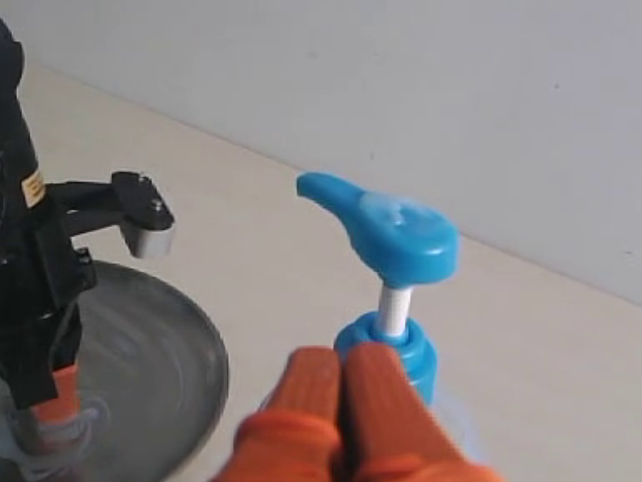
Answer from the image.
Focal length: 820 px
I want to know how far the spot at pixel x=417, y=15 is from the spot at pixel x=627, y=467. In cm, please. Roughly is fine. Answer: I get 39 cm.
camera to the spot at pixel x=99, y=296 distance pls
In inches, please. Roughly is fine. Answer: It's roughly 24 in from the lens.
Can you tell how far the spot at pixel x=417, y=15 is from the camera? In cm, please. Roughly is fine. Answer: 70 cm.
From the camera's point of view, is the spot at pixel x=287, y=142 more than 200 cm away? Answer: No.
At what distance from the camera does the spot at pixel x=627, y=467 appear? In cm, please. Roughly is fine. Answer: It's 55 cm away.
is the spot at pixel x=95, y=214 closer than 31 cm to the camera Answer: No.
